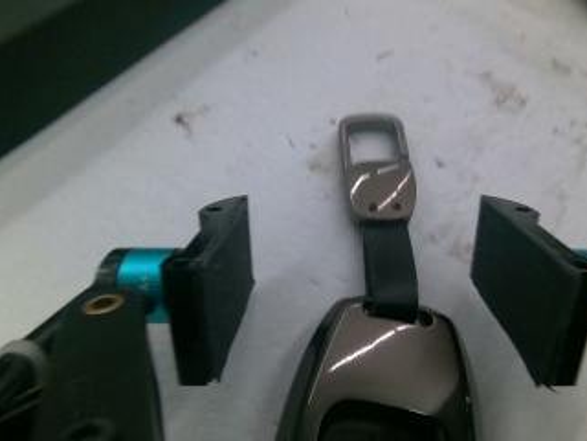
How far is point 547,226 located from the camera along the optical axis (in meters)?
0.11

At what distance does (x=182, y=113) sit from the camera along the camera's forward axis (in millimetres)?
142

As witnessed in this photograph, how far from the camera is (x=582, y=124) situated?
133mm

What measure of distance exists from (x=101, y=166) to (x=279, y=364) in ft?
0.28

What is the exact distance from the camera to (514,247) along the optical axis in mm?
75

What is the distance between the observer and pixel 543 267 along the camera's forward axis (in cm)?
6.7

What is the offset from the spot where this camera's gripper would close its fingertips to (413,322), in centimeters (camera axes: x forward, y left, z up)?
(-2.5, -0.7, -1.5)

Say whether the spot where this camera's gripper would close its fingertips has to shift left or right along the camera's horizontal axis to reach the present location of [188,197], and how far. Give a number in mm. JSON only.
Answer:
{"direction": "left", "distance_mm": 51}

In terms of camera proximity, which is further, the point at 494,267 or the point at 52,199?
the point at 52,199

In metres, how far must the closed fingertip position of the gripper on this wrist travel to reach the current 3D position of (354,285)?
0.01

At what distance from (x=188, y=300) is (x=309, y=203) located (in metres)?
0.06

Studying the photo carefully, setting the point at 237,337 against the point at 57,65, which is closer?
the point at 237,337

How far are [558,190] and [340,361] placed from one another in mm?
93

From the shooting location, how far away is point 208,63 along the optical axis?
154 mm

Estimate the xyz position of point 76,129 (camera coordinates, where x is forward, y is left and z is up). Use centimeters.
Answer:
(14.0, 7.2, 3.0)

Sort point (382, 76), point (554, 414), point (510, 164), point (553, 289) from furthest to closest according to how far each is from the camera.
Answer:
point (382, 76) > point (510, 164) > point (554, 414) > point (553, 289)

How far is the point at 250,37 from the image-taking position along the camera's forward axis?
0.16 metres

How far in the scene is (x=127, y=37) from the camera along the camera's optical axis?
5.69 inches

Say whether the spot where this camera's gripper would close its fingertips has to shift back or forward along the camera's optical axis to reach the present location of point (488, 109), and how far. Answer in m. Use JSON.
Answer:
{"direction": "forward", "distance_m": 0.026}

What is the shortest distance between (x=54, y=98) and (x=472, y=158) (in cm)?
13.8

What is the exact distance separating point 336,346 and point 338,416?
0.01m

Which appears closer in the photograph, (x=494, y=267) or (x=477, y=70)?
(x=494, y=267)

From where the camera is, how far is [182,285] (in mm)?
67

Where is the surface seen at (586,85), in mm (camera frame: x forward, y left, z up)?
(143, -113, 52)

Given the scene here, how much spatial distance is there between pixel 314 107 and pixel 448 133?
4.8 cm

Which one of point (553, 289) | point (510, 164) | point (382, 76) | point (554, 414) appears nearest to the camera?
point (553, 289)

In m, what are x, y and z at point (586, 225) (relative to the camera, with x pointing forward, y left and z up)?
(0.113, -0.089, -0.001)
